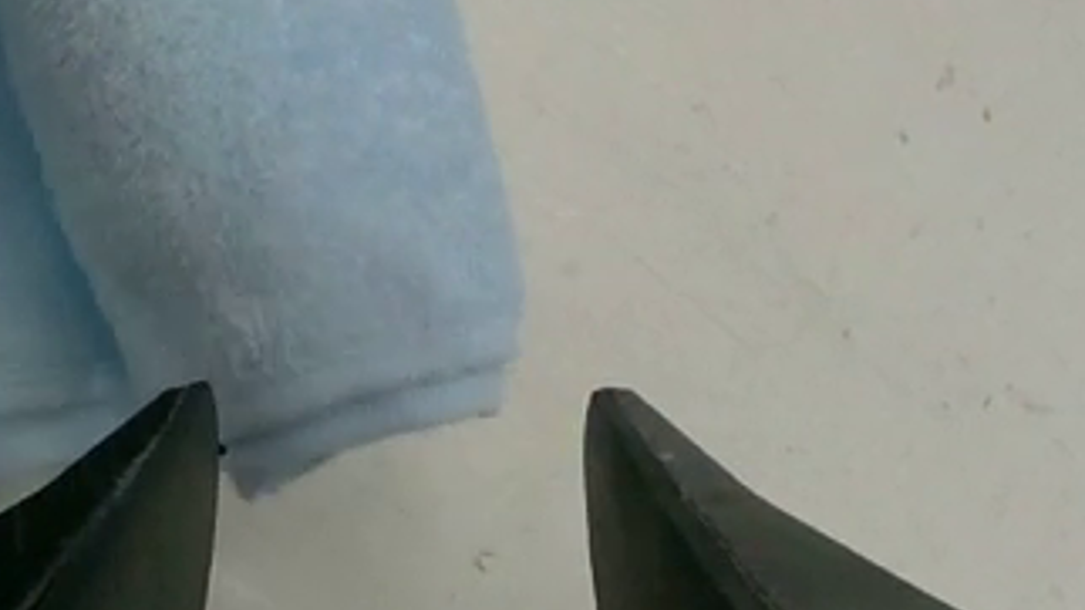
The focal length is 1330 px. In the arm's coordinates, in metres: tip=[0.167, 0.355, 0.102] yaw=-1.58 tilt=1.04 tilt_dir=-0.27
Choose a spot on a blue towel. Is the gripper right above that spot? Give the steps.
Blue towel: pixel (21, 72)
Where the gripper would land: (288, 421)
Offset right in the image ≈ -0.035 m
Offset up in the image ≈ 0.050 m
Image right, in the arm's axes = (cos(yaw), sin(yaw)) = (cos(-1.58), sin(-1.58)) = (-0.009, -1.000)
Image up, in the arm's axes = (-sin(yaw), cos(yaw)) = (1.000, -0.009)
Move = offset right * image right + offset up * image up = -0.035 * (-0.009, -1.000) + 0.050 * (1.000, -0.009) = (0.050, 0.035) m
Goal = tip + move = (0.167, 0.355) + (0.050, 0.035) = (0.217, 0.390) m
Length of the move = sqrt(0.050^2 + 0.035^2) = 0.061 m
Lined up (within 0.02 m)? 0.061 >= 0.02, so no
